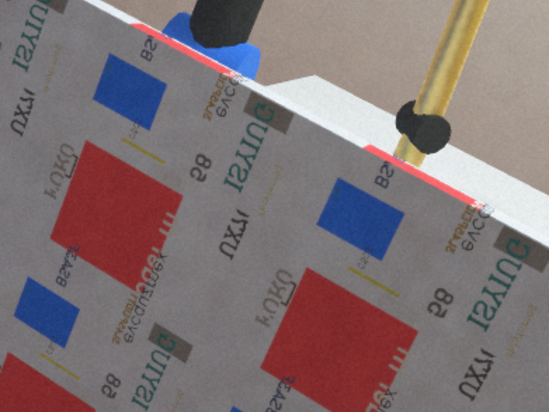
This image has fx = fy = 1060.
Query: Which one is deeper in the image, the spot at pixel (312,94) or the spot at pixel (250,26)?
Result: The spot at pixel (312,94)
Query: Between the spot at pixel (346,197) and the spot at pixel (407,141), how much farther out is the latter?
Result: Around 0.89 metres
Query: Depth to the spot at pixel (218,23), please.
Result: Around 1.41 metres
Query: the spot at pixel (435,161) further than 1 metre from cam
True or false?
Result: True
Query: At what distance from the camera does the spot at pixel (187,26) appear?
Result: Around 1.44 metres
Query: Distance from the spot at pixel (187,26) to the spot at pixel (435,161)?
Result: Around 0.84 metres
